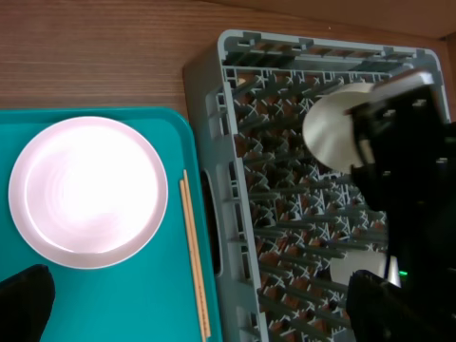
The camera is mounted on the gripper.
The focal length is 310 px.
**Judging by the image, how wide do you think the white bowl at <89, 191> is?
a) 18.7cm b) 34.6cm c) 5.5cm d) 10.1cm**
a) 18.7cm

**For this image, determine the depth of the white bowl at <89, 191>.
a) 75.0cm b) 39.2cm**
b) 39.2cm

